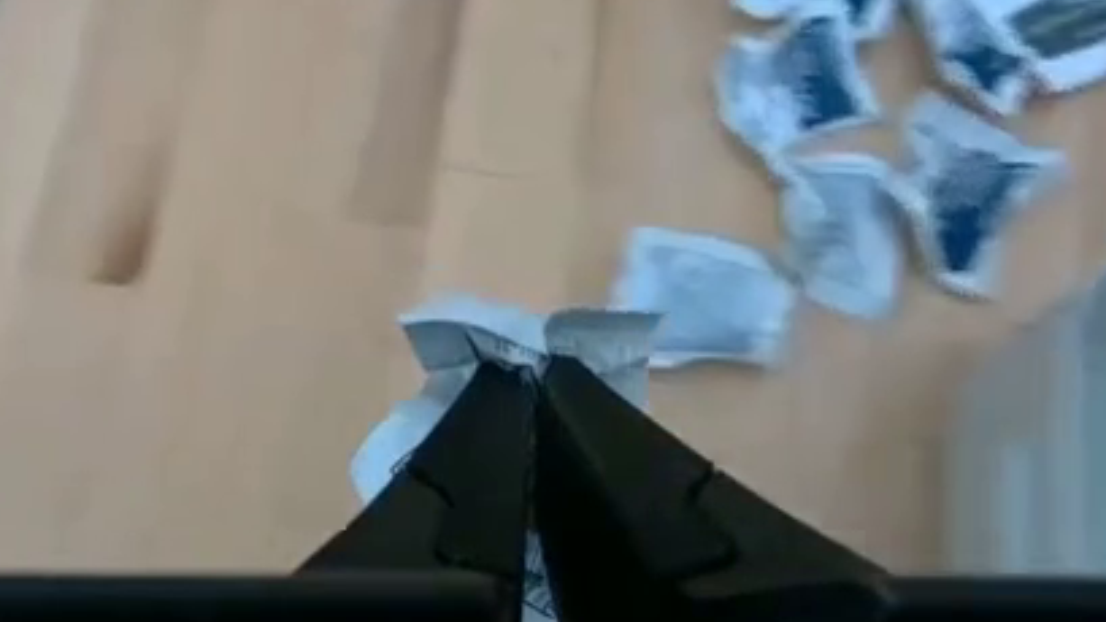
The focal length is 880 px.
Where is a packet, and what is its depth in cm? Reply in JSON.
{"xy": [693, 277], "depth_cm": 25.1}
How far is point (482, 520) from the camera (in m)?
0.07
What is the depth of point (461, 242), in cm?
27.4
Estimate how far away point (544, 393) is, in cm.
9.3
